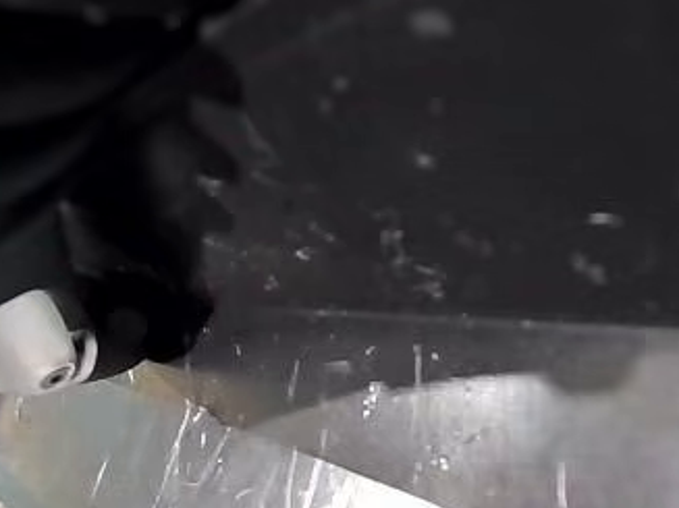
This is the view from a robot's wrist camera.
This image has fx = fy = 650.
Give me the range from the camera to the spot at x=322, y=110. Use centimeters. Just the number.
6.6
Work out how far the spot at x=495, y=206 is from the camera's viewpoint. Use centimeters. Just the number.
6.4
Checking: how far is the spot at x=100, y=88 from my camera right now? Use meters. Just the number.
0.070
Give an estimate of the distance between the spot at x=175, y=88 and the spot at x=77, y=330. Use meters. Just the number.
0.054
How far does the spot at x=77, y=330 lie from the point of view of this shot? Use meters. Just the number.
0.109
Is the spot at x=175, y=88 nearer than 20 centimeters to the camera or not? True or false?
True
